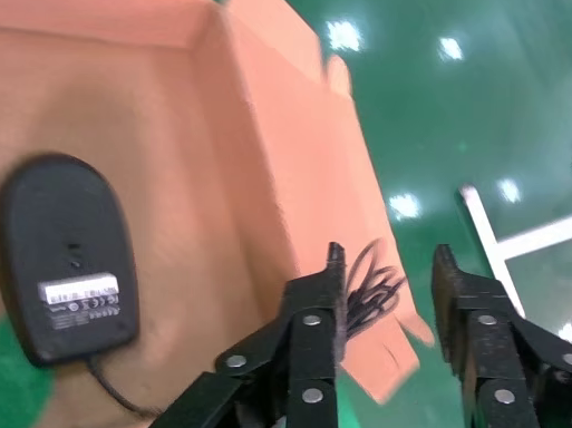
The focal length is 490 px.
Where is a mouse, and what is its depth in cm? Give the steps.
Pixel: (66, 261)
Edges: (39, 157), (87, 363)
Size in pixels = √((87 - 39)² + (363 - 157)²) = 212 px
True size ≈ 11.8 cm
Depth = focal length · true size / size in pixels = 490 · 11.8 / 212 = 27.3 cm
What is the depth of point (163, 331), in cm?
30.0
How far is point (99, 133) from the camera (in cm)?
31.1
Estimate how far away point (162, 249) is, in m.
0.32
